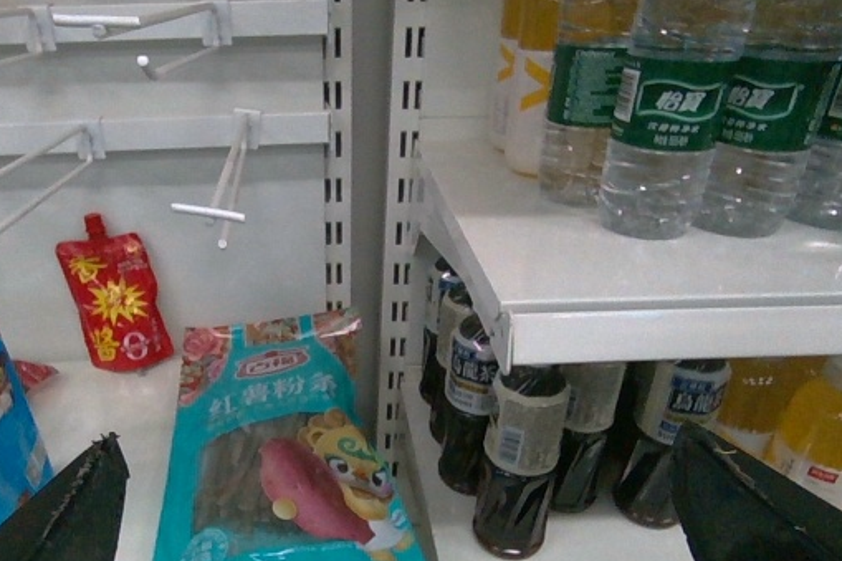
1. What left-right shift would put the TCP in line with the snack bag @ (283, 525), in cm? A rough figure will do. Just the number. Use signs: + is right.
-4
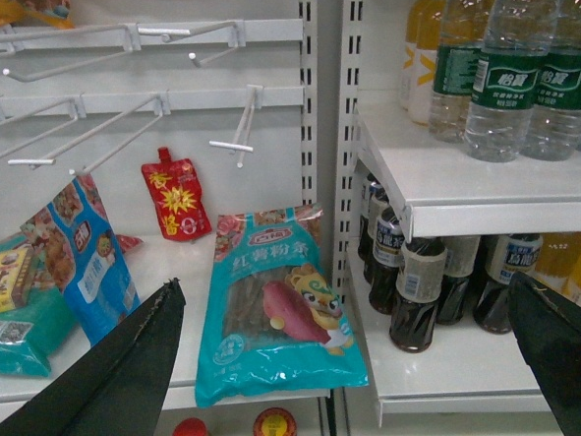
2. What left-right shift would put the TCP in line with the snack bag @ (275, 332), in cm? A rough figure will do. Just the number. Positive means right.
-5
